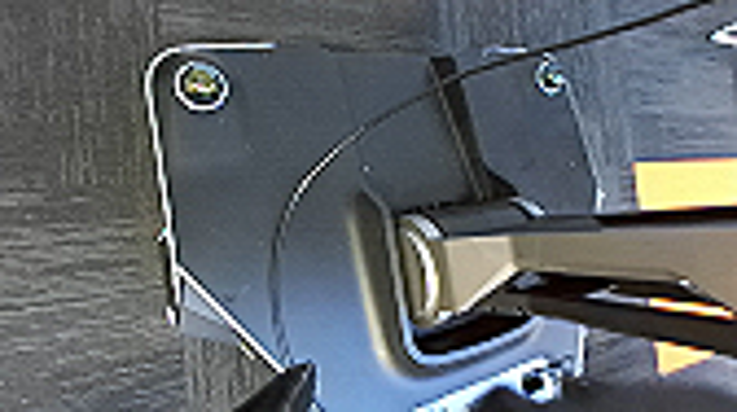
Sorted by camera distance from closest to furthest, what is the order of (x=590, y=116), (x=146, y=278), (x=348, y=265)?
(x=348, y=265) → (x=146, y=278) → (x=590, y=116)

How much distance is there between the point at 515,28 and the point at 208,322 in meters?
1.016

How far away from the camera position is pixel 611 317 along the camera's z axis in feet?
0.903

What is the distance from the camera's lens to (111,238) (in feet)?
2.032

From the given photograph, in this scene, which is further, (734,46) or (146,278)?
(734,46)

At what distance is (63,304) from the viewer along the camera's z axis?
1.928ft

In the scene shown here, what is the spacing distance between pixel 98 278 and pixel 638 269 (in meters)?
0.691

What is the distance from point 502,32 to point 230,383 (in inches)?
39.80

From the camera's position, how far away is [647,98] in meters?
1.222

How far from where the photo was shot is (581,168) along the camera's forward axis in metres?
0.655

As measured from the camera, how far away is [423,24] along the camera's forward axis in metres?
0.901

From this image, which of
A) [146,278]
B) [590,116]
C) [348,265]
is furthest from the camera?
[590,116]

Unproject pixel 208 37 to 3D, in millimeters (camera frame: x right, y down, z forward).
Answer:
(-277, -322, 700)

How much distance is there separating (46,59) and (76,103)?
7.5cm

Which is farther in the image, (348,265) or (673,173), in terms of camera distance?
(673,173)

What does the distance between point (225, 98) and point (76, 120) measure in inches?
13.24

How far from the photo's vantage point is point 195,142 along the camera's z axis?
42.2 centimetres

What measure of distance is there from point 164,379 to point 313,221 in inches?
16.21

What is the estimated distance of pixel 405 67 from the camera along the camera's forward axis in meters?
0.611

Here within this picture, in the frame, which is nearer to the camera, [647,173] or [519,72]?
[519,72]

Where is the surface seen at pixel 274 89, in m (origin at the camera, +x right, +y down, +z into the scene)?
(-0.107, -0.153, 0.471)

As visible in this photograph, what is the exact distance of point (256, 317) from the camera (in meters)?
0.413

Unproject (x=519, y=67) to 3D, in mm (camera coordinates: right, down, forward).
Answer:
(257, -245, 643)
